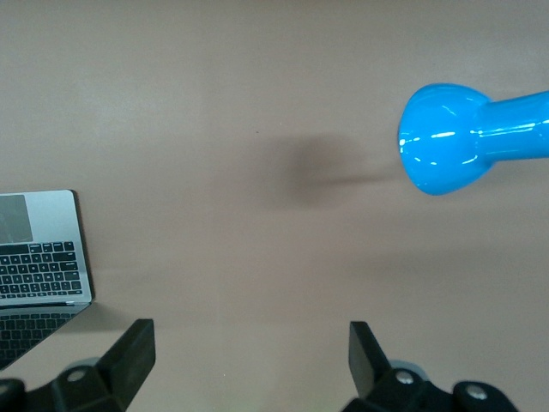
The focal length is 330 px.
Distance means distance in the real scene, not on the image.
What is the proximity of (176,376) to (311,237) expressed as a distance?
1.253 ft

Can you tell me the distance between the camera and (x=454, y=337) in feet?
2.060

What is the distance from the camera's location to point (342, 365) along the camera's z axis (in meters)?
0.639

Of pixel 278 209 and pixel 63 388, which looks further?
pixel 278 209

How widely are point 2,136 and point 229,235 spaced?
423 mm

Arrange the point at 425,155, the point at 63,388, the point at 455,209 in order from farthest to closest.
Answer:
the point at 455,209 > the point at 425,155 > the point at 63,388

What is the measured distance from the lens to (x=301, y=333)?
627 mm

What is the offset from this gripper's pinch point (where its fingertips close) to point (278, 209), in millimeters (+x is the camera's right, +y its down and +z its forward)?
(14, -57, 421)

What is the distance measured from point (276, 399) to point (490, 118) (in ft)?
2.020

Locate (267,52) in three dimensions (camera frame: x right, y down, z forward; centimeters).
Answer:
(-1.5, -25.2, 53.9)

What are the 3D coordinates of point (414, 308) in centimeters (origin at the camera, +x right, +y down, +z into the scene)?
(25.8, 18.9, 61.7)

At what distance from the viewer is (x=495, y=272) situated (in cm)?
60.4

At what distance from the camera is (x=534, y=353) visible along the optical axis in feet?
2.076

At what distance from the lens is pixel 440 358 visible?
0.635m

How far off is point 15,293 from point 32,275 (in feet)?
0.170

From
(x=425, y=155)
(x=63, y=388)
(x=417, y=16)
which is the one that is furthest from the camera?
(x=417, y=16)

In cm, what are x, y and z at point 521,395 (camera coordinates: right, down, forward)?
(48.3, 37.0, 64.9)

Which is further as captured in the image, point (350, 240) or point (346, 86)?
point (350, 240)

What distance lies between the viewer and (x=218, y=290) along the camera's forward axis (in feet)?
2.007

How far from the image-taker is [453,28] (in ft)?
1.742

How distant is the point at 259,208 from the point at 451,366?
0.483 metres

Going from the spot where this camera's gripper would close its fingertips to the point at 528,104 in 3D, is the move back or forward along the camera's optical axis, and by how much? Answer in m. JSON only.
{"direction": "forward", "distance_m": 0.100}

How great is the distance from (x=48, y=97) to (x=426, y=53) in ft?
2.073

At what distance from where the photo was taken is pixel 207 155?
56.9cm

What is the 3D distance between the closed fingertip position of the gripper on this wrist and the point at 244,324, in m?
0.489

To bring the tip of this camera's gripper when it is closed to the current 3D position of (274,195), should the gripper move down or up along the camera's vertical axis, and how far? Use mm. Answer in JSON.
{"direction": "up", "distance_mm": 81}

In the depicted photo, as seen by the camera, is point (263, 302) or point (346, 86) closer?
point (346, 86)
